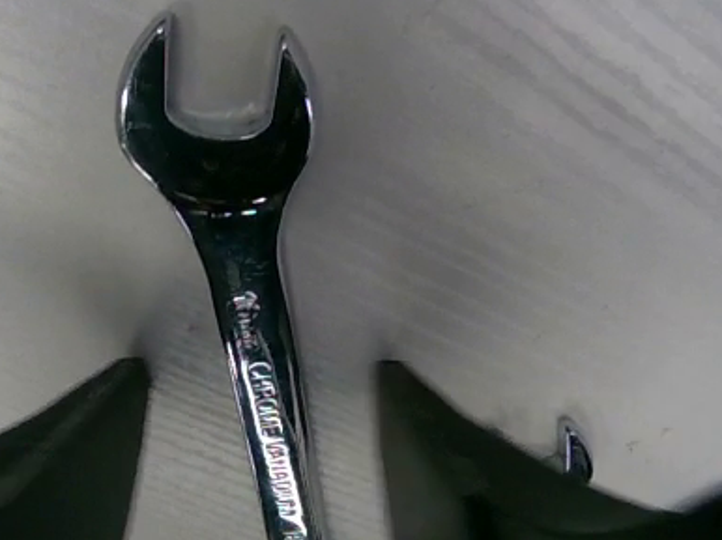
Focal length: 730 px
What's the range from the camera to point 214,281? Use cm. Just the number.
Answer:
13.3
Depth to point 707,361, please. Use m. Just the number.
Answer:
0.157
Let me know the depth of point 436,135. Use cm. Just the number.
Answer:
12.6
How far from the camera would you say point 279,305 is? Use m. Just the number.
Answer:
0.137
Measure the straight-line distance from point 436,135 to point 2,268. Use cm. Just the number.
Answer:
8.2
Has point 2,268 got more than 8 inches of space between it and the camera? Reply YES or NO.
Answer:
NO
